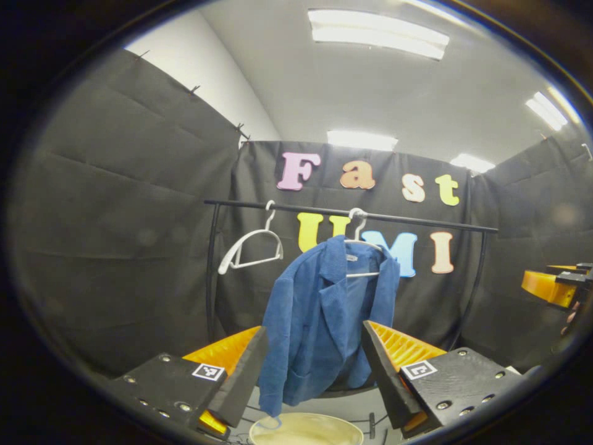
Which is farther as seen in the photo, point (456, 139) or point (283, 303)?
point (456, 139)

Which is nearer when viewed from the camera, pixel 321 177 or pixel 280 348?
pixel 280 348

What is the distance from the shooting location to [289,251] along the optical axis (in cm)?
123.8

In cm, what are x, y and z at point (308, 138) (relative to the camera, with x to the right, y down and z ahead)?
(20.2, -180.2, 342.6)

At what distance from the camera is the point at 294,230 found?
1.282 m

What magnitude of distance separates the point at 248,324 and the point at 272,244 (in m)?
0.608

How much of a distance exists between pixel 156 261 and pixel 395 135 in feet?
11.526

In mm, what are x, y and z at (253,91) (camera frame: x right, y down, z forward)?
(-623, -1998, 2050)

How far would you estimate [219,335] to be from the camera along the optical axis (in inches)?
40.25

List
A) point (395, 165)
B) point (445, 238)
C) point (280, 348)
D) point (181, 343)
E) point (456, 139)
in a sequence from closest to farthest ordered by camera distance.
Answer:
point (280, 348) < point (181, 343) < point (445, 238) < point (395, 165) < point (456, 139)

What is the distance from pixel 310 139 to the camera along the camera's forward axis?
11.293 feet

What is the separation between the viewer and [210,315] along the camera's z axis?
0.600 m

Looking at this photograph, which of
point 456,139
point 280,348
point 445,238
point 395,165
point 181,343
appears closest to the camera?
point 280,348

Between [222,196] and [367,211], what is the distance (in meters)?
0.972

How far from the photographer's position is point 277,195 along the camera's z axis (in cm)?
134.2

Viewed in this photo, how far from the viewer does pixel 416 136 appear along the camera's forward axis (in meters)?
2.510

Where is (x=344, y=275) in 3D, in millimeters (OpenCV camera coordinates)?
(107, 138, 421)

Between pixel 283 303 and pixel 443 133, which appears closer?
pixel 283 303

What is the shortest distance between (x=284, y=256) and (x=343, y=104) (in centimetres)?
241.1

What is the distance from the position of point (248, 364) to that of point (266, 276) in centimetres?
109.6

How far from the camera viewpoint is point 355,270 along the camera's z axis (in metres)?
0.510

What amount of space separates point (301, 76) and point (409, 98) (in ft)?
4.512

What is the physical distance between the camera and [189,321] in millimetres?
853
